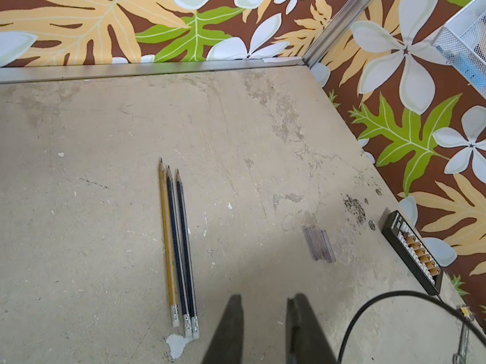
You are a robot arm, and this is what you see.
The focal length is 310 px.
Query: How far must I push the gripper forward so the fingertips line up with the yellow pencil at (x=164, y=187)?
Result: Roughly 25.9 cm.
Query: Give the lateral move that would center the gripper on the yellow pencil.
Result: 13.0 cm left.
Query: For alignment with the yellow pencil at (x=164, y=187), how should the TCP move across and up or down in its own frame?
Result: 13.0 cm left, 13.7 cm down.
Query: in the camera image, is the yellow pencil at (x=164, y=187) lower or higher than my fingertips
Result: Higher.
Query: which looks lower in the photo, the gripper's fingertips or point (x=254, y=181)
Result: The gripper's fingertips.
